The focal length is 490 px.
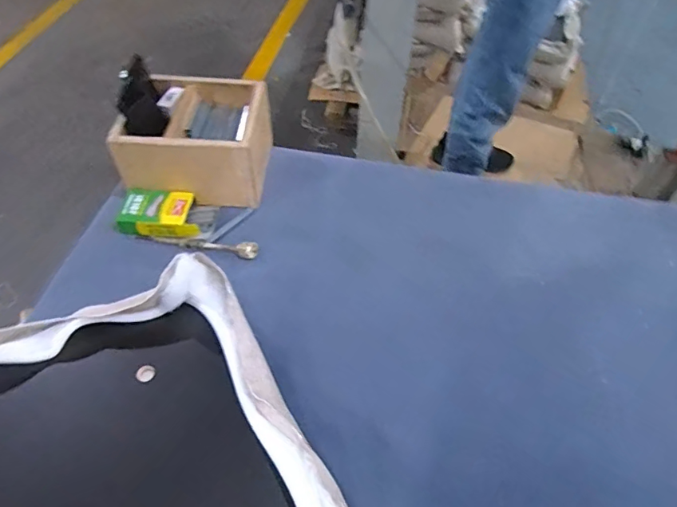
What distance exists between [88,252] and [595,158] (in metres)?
1.664

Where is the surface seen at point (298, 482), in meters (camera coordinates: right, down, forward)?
(-0.042, 0.237, 0.505)

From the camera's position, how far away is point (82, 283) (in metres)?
0.767

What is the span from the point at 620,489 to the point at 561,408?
0.108m

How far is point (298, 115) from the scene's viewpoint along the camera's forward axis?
2286mm

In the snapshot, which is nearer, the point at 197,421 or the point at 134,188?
the point at 197,421

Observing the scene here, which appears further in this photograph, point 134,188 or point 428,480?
point 134,188

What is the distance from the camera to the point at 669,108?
2.388m

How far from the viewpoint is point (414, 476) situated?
59.4 cm

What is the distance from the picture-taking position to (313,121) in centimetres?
229.5

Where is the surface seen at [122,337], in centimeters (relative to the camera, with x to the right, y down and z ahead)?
(-27.3, 10.7, 61.8)

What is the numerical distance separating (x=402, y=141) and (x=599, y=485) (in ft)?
4.461

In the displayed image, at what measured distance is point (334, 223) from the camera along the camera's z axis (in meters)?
0.837

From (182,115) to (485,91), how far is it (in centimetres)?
71.4

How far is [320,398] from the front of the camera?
65.6 centimetres

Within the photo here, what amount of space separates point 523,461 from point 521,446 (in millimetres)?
18

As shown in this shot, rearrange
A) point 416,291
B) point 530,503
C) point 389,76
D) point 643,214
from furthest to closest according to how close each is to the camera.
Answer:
point 389,76
point 643,214
point 416,291
point 530,503

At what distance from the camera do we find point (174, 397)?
23.18 inches

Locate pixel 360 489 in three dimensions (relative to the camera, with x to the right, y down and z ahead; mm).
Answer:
(26, 278, 575)

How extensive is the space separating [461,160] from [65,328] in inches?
39.35

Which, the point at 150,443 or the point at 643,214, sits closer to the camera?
the point at 150,443

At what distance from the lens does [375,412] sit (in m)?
0.657

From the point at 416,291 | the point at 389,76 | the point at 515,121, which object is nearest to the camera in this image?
the point at 416,291
